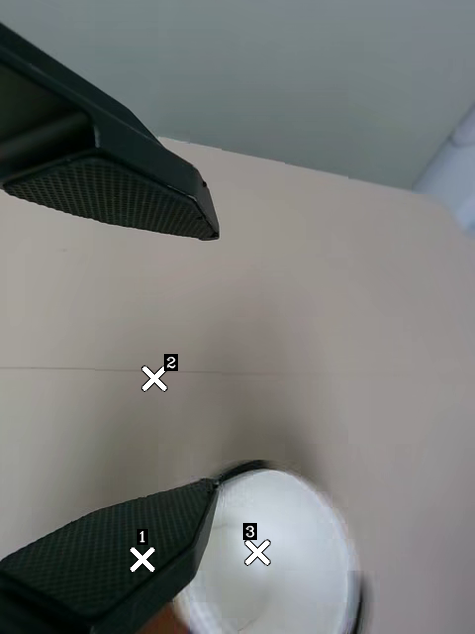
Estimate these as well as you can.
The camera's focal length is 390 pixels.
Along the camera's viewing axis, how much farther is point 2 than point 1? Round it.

Roughly 28 cm.

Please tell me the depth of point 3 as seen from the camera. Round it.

Depth: 21 cm.

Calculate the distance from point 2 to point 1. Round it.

Around 29 cm, point to point.

